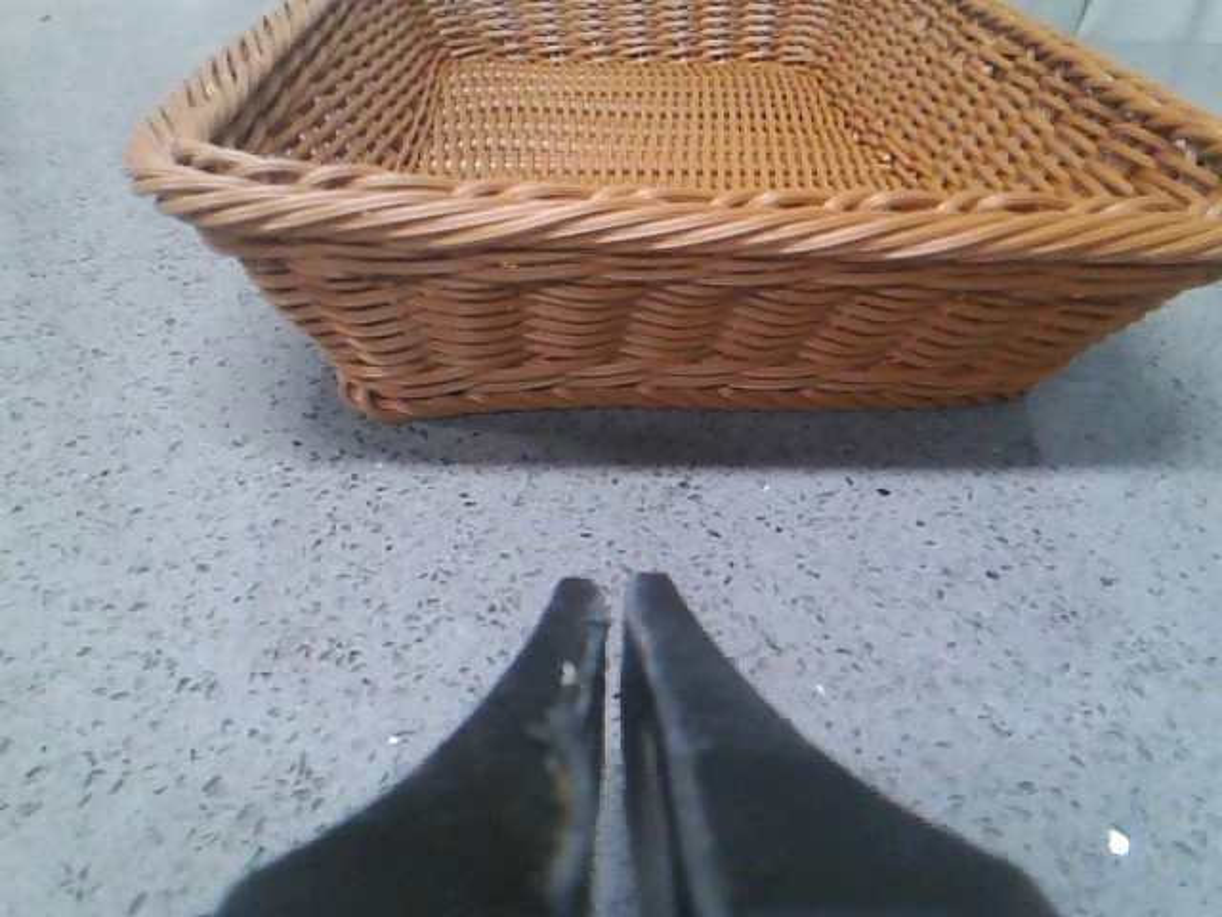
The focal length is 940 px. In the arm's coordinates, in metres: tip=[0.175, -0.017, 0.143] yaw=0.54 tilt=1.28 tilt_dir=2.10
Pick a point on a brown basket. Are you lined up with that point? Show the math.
Brown basket: at (510, 201)
Where the gripper would land if lowered vertically: (585, 866)
Gap right in the image ≈ -0.021 m
Gap up in the image ≈ 0.086 m
Image right, in the arm's axes = (cos(yaw), sin(yaw)) = (cos(0.54), sin(0.54)) = (0.858, 0.514)
Image up, in the arm's axes = (-sin(yaw), cos(yaw)) = (-0.514, 0.858)
Move = gap right × image right + gap up × image up = -0.021 × (0.858, 0.514) + 0.086 × (-0.514, 0.858) = (-0.062, 0.063) m
Goal = tip + move = (0.175, -0.017) + (-0.062, 0.063) = (0.113, 0.046) m
Length of the move = √((-0.062)² + 0.063²) = 0.088 m
Lined up (within 0.02 m)? 0.088 ≥ 0.02, so no
